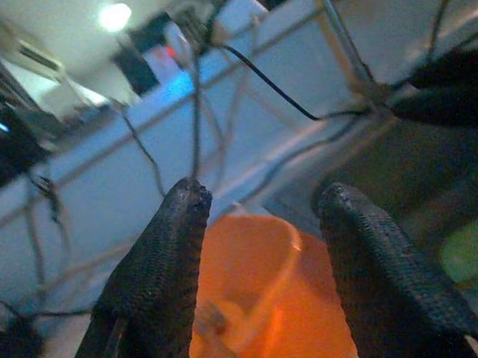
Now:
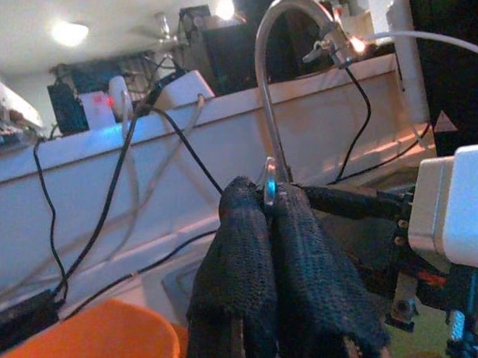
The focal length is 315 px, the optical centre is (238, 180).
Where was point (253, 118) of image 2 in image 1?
[315, 22]
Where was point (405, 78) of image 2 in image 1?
out of view
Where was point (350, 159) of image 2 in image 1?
[438, 37]
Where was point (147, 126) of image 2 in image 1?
[211, 65]
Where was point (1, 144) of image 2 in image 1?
[99, 115]
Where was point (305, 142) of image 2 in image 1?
[379, 33]
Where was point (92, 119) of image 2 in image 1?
[160, 73]
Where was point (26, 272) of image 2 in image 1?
[149, 218]
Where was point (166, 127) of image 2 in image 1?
[229, 60]
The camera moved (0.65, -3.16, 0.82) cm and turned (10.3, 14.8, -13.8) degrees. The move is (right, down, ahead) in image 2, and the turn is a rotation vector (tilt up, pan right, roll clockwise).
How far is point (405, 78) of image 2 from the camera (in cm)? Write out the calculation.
Match in image 1: out of view, so can't triangulate
Depth by eye ≈ 57.9 cm
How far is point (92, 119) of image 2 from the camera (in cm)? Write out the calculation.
Match in image 1: (160, 73)
Lens distortion: small
Without the rotation = (160, 73) rotated by (-10.3, -14.8, 13.8) degrees = (96, 100)
Parallax in y = 100 − 119 = -19 px
Pixels from centre = 100 − 180 = -80 px
Depth = (focal length × move down − pixels from centre × move ahead) / parallax = (315 × (-3.16) − (-80) × 0.82) / (-19) = (-995.4 − (-65.6)) / (-19) = -929.8 / (-19) = 48.9 cm
